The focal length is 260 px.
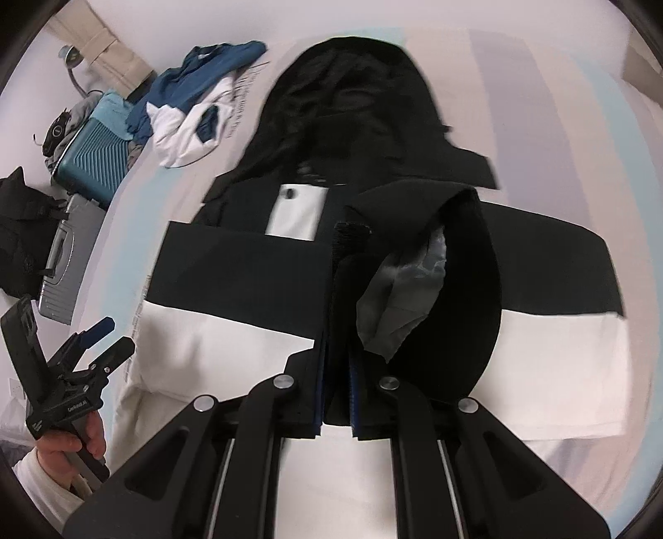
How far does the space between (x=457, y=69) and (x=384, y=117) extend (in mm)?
227

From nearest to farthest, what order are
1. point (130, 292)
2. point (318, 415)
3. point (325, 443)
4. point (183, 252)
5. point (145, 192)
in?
point (318, 415) → point (325, 443) → point (183, 252) → point (130, 292) → point (145, 192)

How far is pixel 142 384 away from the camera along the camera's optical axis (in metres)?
0.28

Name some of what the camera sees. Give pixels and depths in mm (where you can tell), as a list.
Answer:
- bed (538,83)
- jacket (232,273): 289 mm

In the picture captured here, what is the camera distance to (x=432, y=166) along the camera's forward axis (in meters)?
0.27

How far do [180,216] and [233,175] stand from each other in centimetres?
16.5

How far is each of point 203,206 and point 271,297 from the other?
8.52 inches

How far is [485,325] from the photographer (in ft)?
0.35

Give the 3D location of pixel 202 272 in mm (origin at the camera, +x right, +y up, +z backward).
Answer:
(-171, 0, -291)

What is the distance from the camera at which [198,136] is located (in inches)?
16.33

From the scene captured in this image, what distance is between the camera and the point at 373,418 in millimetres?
66

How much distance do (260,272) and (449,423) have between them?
0.26 meters

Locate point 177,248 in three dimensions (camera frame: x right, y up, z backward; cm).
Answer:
(-21.7, 3.2, -29.8)

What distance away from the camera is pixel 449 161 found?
274 mm

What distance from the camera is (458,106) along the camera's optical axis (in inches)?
12.02

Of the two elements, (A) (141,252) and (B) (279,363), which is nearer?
(B) (279,363)

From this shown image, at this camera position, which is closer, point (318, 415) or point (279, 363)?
point (318, 415)

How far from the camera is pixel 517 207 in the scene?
246mm
